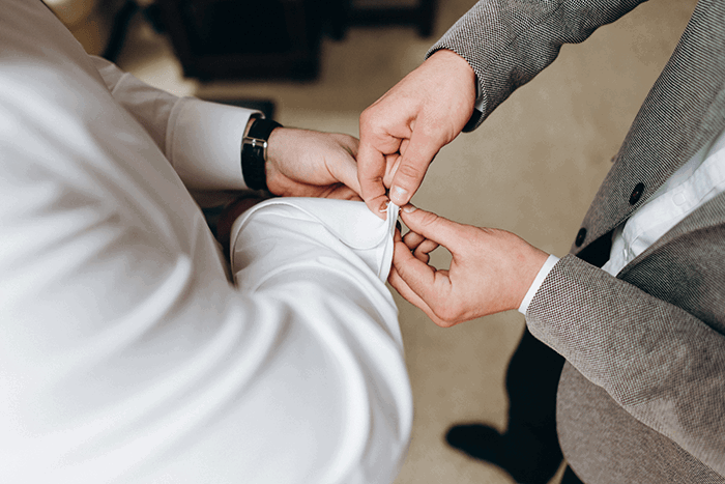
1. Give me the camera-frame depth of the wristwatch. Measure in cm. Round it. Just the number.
46
